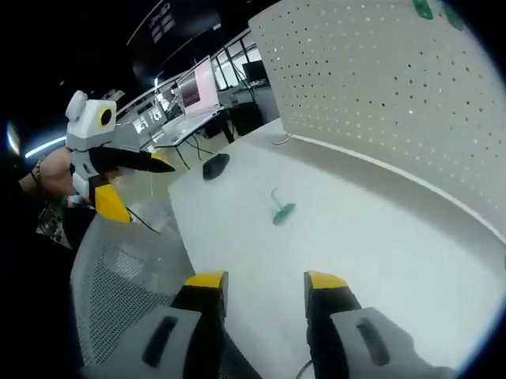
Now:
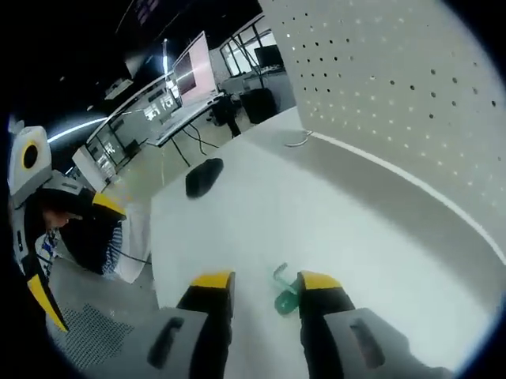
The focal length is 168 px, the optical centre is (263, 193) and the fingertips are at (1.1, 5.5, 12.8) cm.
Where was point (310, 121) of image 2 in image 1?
[290, 126]
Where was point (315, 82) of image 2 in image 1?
[297, 89]
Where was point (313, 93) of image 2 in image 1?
[294, 100]
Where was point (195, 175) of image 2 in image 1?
[209, 164]
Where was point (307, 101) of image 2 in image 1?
[289, 107]
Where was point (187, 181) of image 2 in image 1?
[204, 167]
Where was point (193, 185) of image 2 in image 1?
[207, 171]
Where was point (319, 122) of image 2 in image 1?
[296, 126]
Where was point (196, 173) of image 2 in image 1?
[210, 163]
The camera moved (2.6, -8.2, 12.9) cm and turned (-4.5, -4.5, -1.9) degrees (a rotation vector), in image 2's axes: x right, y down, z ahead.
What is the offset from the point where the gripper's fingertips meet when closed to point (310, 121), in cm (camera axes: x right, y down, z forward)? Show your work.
In image 1: (290, 126)
Lens distortion: too large to triangulate
Estimated depth ≈ 28.9 cm
Right of the camera ≈ 8.9 cm
Down from the camera ≈ -13.7 cm
From the fingertips = (right, down, depth) − fingertips = (8.9, -13.7, 28.9) − (1.1, 5.5, 12.8) = (7.8, -19.2, 16.1) cm
Would closing now pinch that exact spot? no
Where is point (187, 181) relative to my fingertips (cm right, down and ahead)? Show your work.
In image 1: (204, 167)
Lens distortion: small
With the camera's turn undone = (204, 167) rotated by (4.5, 4.5, 1.9) degrees = (219, 152)
Disparity in x = 219 − 187 = 32 px
Pixels from centre = 219 − 263 = -44 px
Depth = (focal length × move right − pixels from centre × move ahead) ÷ disparity = (168 × 2.6 − (-44) × 12.9) ÷ 32 = (436.8 − (-567.6)) ÷ 32 = 1004.4 ÷ 32 = 31.4 cm
Right of the camera ≈ -15.3 cm
Down from the camera ≈ -2.6 cm
From the fingertips = (right, down, depth) − fingertips = (-15.3, -2.6, 31.4) − (1.1, 5.5, 12.8) = (-16.4, -8.1, 18.6) cm
Would closing now pinch that exact spot? no
